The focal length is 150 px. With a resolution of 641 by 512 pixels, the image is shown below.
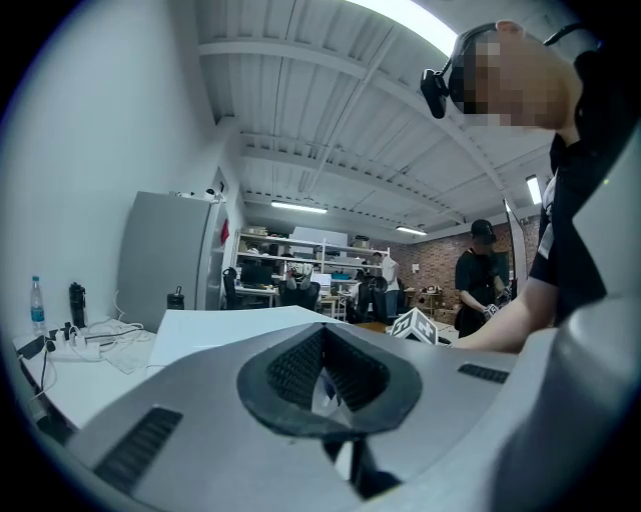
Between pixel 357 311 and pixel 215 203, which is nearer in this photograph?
pixel 215 203

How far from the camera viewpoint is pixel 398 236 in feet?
15.025

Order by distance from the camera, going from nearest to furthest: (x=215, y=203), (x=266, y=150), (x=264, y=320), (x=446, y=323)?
(x=264, y=320), (x=215, y=203), (x=266, y=150), (x=446, y=323)

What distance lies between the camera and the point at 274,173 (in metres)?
2.621

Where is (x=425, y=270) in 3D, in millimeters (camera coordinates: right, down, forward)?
(3336, 653, 4275)

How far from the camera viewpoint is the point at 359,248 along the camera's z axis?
12.382 feet

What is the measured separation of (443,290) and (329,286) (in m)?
3.538

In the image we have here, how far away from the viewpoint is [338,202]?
3.621 m

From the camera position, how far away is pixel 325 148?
1.951 meters

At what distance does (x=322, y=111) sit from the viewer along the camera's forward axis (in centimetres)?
136.6

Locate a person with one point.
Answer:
(480, 280)

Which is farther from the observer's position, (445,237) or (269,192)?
(445,237)

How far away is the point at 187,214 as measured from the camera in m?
0.650

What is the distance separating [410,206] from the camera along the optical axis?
10.758 ft

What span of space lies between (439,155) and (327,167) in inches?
67.84

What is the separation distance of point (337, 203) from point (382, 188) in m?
1.360

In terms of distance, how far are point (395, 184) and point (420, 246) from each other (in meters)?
2.974

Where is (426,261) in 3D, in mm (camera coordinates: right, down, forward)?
(3380, 365, 4294)
